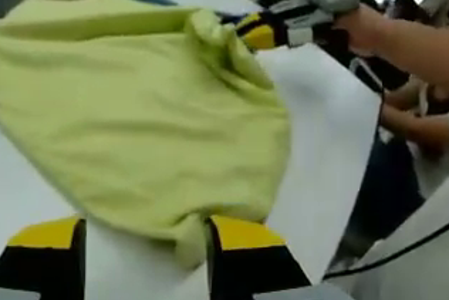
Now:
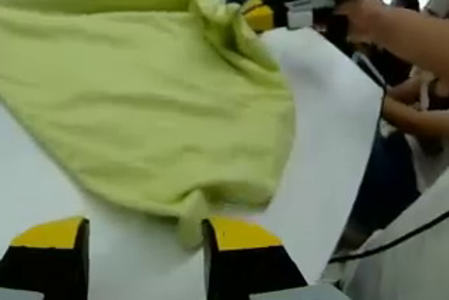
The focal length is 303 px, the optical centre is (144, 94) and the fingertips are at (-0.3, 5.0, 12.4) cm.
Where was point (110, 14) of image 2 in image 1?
[107, 39]
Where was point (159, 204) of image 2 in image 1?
[158, 228]
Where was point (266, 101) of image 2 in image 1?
[262, 120]
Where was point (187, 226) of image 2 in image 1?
[185, 248]
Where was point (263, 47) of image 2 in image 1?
[258, 65]
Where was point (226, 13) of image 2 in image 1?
[222, 34]
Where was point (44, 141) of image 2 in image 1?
[48, 171]
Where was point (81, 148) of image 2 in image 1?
[84, 177]
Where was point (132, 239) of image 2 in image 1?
[133, 263]
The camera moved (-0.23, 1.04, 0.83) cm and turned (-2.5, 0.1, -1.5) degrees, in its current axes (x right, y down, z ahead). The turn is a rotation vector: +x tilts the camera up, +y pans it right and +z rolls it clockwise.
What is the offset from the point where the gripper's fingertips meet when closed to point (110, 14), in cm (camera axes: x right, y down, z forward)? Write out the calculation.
Match in image 1: (107, 39)
Lens distortion: too large to triangulate
Estimated depth ≈ 31.1 cm
Right of the camera ≈ -3.7 cm
Down from the camera ≈ -8.4 cm
Offset = (right, down, depth) − fingertips = (-3.7, -8.4, 31.1) − (-0.3, 5.0, 12.4) = (-3.4, -13.4, 18.7) cm
Between the fingers? no
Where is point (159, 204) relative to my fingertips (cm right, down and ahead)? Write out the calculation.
Match in image 1: (158, 228)
Lens distortion: too large to triangulate
Estimated depth ≈ 16.3 cm
Right of the camera ≈ 0.8 cm
Down from the camera ≈ 6.2 cm
Offset = (right, down, depth) − fingertips = (0.8, 6.2, 16.3) − (-0.3, 5.0, 12.4) = (1.1, 1.2, 3.9) cm
Between the fingers? no
